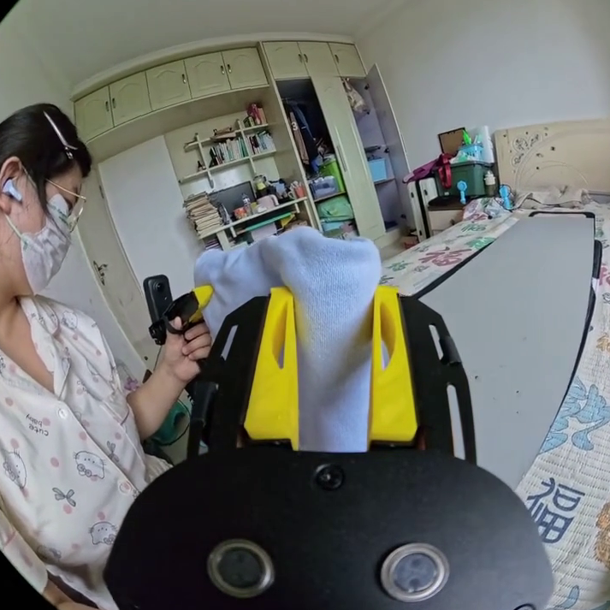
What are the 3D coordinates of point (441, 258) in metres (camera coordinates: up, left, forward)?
(0.250, -0.744, 1.176)

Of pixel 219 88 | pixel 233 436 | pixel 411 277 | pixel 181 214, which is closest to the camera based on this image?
pixel 233 436

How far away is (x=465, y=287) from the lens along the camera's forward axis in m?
0.801

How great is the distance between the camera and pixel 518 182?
1819 millimetres

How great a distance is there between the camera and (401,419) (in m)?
0.061

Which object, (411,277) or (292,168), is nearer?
(411,277)

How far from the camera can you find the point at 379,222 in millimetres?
3606

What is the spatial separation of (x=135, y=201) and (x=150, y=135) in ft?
3.284

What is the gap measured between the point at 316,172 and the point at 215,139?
160.7 centimetres

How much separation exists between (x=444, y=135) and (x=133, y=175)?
4477 mm

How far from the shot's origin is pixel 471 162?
2006 mm

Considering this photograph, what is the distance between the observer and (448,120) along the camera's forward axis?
7.445 ft

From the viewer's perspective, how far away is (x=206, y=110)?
2649mm

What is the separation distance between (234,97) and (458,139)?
3.113 meters

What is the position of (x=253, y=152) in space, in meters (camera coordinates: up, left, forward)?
(2.259, 0.810, 3.164)

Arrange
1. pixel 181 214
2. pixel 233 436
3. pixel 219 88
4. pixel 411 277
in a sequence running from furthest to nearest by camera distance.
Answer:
pixel 181 214 → pixel 219 88 → pixel 411 277 → pixel 233 436

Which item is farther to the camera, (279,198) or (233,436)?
(279,198)

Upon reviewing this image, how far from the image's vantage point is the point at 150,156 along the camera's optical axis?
2.769m

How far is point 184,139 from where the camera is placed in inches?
113.21

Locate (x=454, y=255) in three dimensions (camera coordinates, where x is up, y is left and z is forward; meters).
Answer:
(0.268, -0.817, 1.146)

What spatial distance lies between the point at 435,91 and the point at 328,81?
156.9 centimetres

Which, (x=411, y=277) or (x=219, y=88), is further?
(x=219, y=88)

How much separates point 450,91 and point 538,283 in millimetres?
3171
